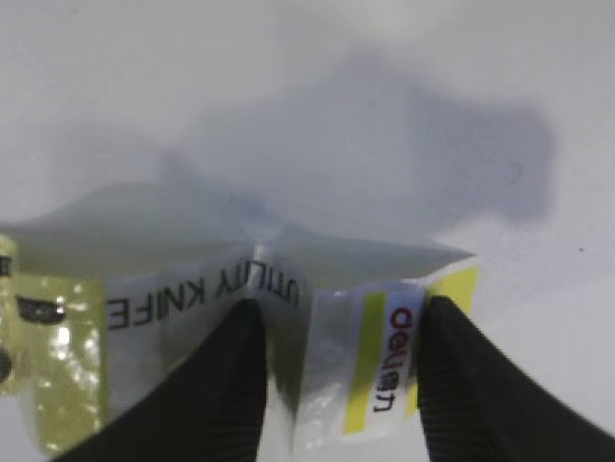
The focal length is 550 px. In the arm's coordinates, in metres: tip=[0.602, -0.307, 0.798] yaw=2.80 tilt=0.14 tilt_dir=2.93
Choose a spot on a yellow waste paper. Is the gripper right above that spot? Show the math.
Yellow waste paper: at (371, 355)
Going straight down, the gripper lands at: (339, 314)
Error right in the picture ~ 0.005 m
Error up in the picture ~ -0.001 m
Picture right, in the arm's axes = (cos(yaw), sin(yaw)) = (cos(2.80), sin(2.80)) = (-0.942, 0.335)
Picture up, in the arm's axes = (-sin(yaw), cos(yaw)) = (-0.335, -0.942)
Move = error right * picture right + error up * picture up = 0.005 * (-0.942, 0.335) + (-0.001) * (-0.335, -0.942) = (-0.004, 0.003) m
Goal = tip + move = (0.602, -0.307) + (-0.004, 0.003) = (0.598, -0.304) m
Distance to move = sqrt((-0.004)**2 + 0.003**2) = 0.005 m
Lined up (within 0.02 m)? 0.005 < 0.02, so yes
